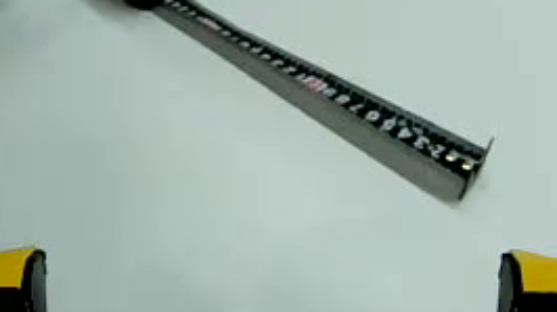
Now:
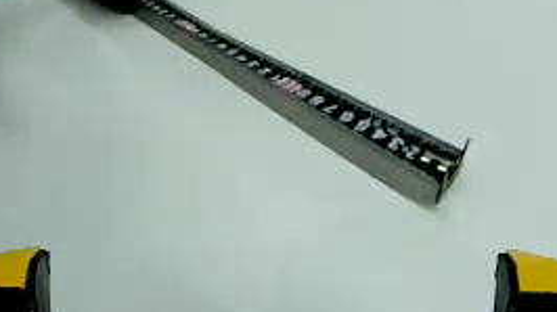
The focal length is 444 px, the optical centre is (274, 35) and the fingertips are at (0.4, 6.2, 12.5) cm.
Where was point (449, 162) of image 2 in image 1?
[474, 161]
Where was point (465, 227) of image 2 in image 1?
[484, 225]
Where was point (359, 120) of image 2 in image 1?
[384, 119]
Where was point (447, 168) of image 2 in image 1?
[471, 167]
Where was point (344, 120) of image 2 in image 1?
[370, 119]
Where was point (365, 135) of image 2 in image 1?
[391, 133]
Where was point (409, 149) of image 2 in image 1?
[434, 148]
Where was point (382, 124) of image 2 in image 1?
[407, 123]
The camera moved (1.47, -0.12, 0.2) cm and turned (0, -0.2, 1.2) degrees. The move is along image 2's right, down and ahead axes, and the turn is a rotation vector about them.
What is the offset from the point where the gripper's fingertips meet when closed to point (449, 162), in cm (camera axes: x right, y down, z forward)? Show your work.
Match in image 1: (474, 161)
Lens distortion: too large to triangulate
Estimated depth: about 18.2 cm
Right of the camera: about 7.8 cm
Down from the camera: about 5.7 cm
From the fingertips = (right, down, depth) - fingertips = (7.8, 5.7, 18.2) - (0.4, 6.2, 12.5) = (7.4, -0.5, 5.7) cm
Is that point where the fingertips would close? no
